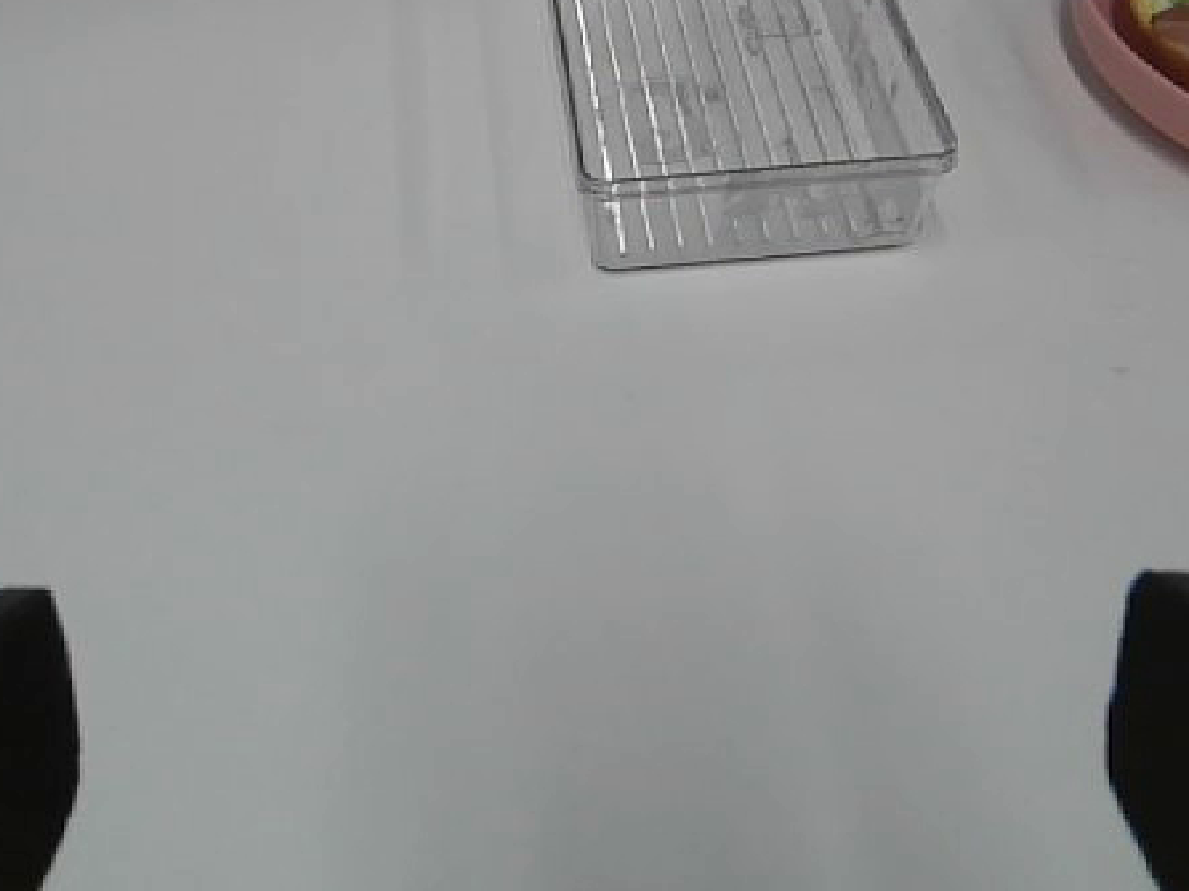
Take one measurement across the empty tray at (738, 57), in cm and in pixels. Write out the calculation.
True size ≈ 14.3 cm
Edges: (564, 85), (911, 35)
Size in pixels = √((911 - 564)² + (85 - 35)²) = 351 px
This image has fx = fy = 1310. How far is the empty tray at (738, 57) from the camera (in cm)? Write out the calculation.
Distance from the camera = focal length × true size / size in pixels = 1310 × 14.3 / 351 = 53.4 cm
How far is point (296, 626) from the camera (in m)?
0.39
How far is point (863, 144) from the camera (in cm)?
52.8
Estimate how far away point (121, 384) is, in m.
0.45
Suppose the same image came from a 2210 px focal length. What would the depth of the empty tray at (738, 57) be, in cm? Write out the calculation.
Distance from the camera = focal length × true size / size in pixels = 2210 × 14.3 / 351 = 90.0 cm
